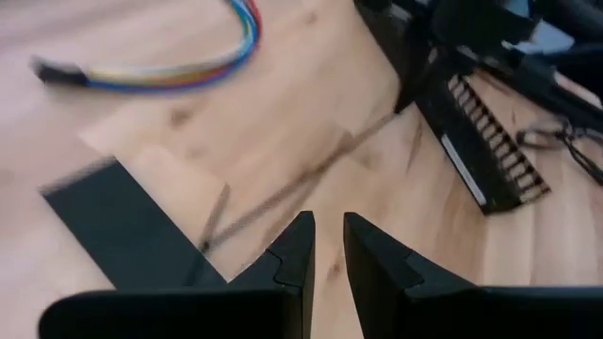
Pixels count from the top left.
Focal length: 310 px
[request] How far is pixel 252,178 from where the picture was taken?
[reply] The camera sees pixel 252,178 at a depth of 10.5 inches.
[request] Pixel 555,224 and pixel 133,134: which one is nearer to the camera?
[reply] Of pixel 555,224 and pixel 133,134, the camera is closer to pixel 133,134.
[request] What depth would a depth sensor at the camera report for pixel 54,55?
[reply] From the lens, pixel 54,55 is about 10.9 inches away.
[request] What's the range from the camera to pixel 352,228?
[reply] Relative to the camera, pixel 352,228 sits at a depth of 3.5 inches.
